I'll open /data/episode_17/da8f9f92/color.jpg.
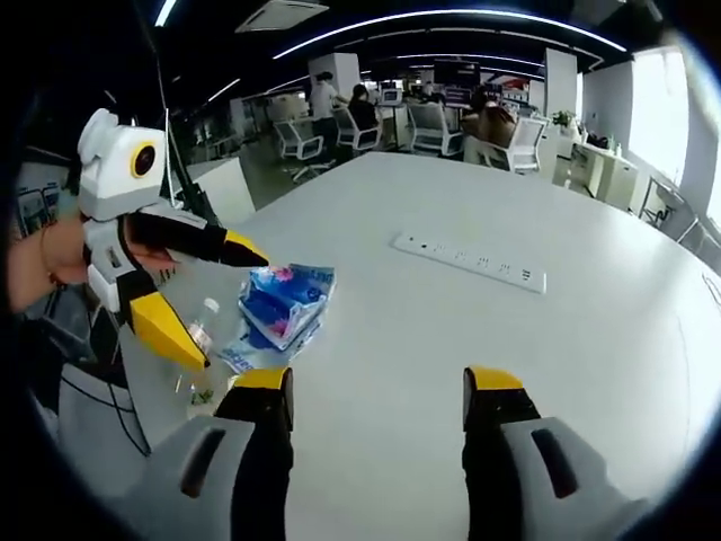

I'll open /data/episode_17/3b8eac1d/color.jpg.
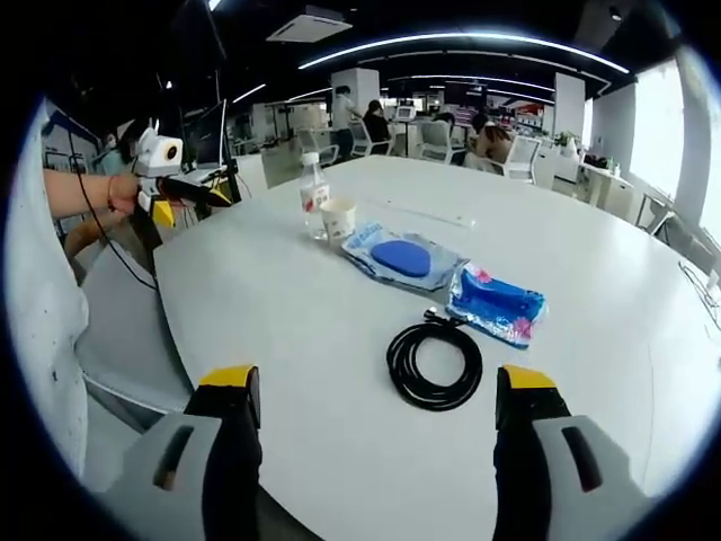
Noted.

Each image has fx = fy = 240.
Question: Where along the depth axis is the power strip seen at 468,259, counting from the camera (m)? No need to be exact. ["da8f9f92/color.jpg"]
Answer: Its depth is about 0.40 metres.

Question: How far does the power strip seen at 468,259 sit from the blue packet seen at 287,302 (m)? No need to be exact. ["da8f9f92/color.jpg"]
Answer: 0.31 metres

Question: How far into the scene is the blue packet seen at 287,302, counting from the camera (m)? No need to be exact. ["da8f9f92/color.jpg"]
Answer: Approximately 0.30 metres.

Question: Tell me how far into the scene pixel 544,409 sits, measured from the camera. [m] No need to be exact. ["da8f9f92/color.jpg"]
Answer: 0.18 metres or so.

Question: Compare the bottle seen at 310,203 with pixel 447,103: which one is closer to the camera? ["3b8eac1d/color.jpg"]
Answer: Pretty sure it's the bottle seen at 310,203.

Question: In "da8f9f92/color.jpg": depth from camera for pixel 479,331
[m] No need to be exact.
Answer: I'd estimate 0.29 metres.

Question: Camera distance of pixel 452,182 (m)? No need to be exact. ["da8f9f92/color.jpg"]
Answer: Depth: 0.68 metres.

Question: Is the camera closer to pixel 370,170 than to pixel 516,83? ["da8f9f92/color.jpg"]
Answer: Yep

